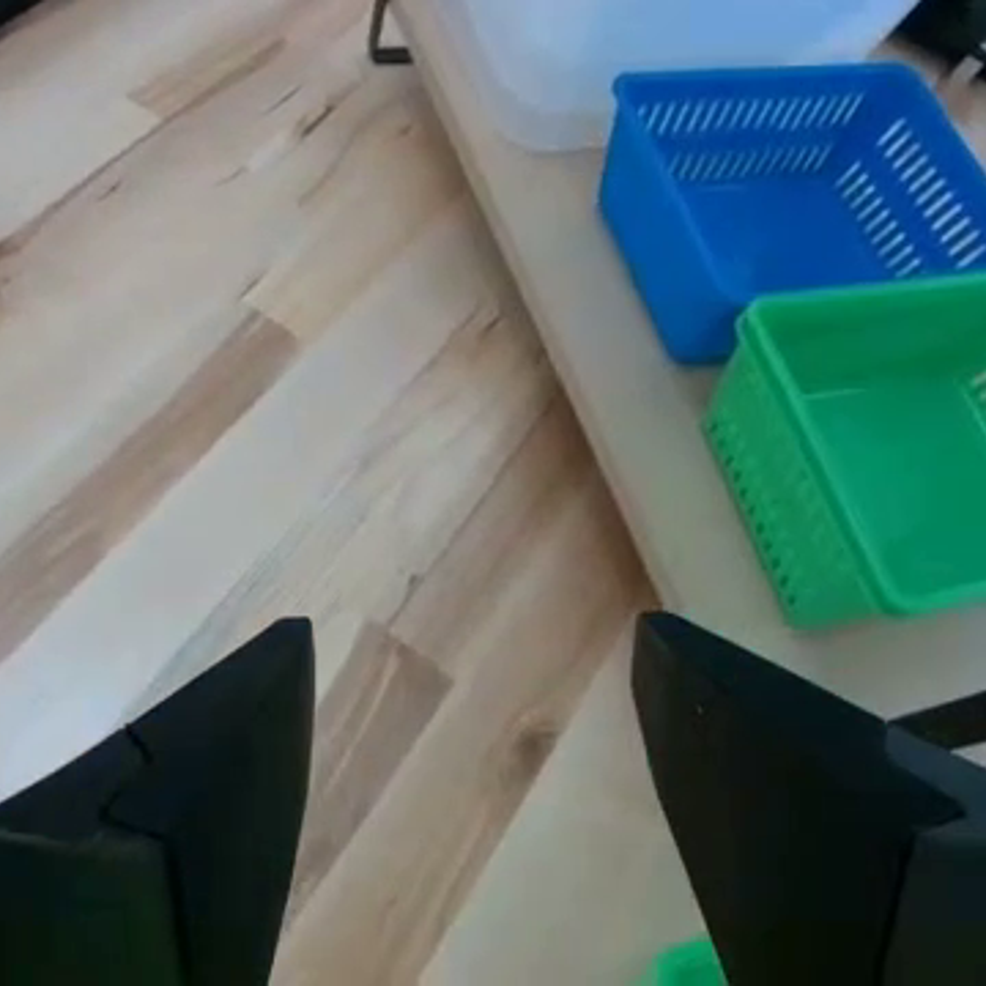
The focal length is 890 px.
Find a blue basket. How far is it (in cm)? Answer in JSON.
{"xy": [795, 179], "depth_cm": 39.4}
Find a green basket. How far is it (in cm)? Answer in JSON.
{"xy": [951, 447], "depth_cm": 36.4}
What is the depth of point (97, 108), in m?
0.419
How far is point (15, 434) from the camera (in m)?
0.340
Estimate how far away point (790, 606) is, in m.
0.316
